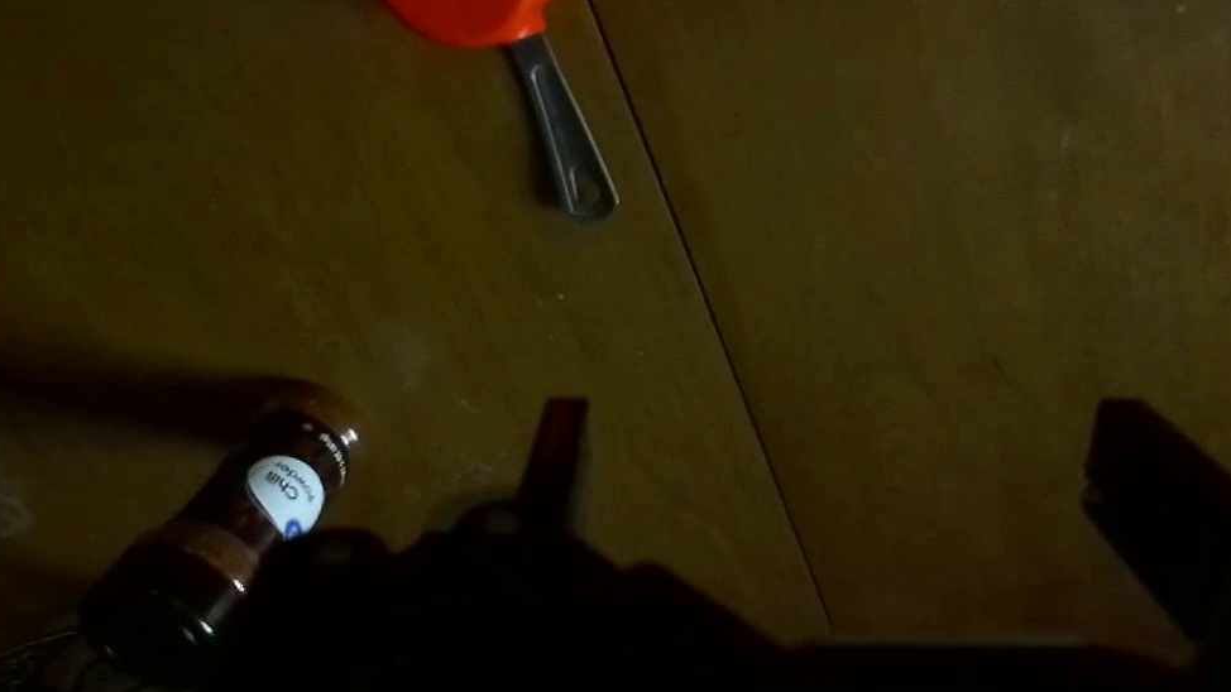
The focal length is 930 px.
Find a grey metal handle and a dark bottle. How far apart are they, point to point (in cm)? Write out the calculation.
Grey metal handle: pixel (588, 197), depth: about 32.5 cm
Dark bottle: pixel (156, 608), depth: about 29.2 cm
Difference in the image plane: about 18.9 cm
Depth difference = 32.5 - 29.2 = 3.3 cm
Distance = sqrt(difference in the image plane^2 + depth difference^2) = sqrt(18.9^2 + 3.3^2) = 19.2 cm
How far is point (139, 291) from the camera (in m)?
0.378
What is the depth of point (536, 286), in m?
0.347
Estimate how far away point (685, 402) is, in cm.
36.2
